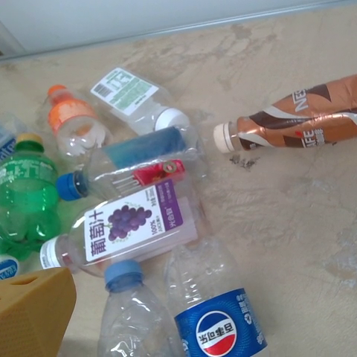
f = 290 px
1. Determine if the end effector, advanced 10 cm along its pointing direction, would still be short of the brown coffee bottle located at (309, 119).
yep
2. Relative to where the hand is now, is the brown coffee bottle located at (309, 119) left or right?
right
